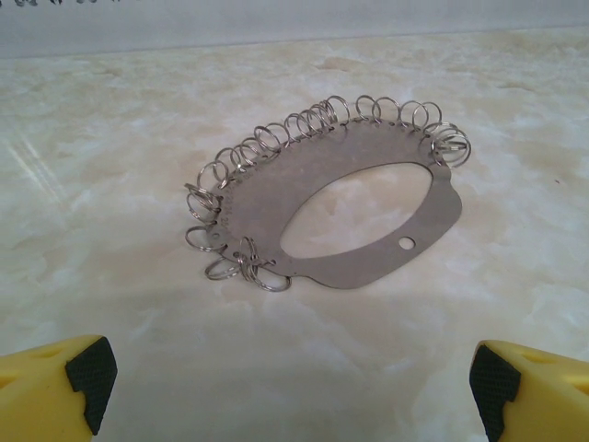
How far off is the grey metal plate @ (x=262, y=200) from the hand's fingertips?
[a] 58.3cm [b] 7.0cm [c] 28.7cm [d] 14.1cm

d

